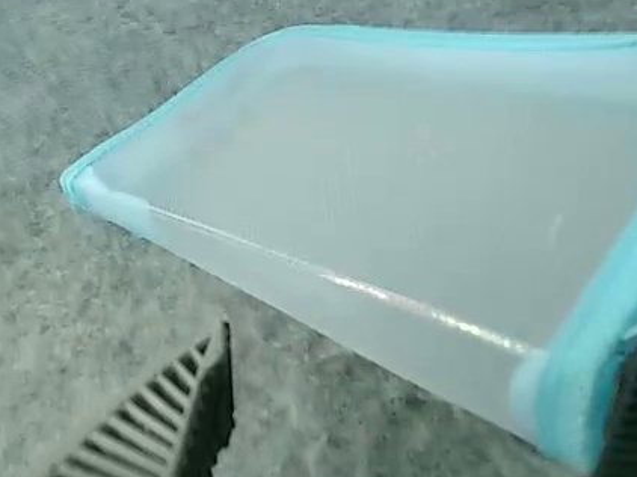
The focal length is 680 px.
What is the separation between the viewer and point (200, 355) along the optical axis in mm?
112

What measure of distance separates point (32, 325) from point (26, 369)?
15mm

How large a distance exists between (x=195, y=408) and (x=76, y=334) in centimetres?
14.2

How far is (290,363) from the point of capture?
209 mm

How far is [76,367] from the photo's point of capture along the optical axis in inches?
8.62

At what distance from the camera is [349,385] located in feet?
0.671

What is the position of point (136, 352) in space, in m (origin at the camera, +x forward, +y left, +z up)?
(0.220, 0.059, -0.037)

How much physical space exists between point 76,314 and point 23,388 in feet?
0.092

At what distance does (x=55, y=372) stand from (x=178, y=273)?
0.050 meters

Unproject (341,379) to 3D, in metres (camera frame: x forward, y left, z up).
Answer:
(0.205, -0.007, -0.042)

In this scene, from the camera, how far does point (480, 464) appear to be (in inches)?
7.51

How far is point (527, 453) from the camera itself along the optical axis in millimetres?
190

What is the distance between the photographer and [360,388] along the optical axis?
0.204 m

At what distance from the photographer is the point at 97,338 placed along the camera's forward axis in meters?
0.224

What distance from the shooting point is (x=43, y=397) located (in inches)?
8.46

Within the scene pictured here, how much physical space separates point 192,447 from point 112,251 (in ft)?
0.523

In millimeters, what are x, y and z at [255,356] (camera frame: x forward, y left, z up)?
(212, 19, -37)
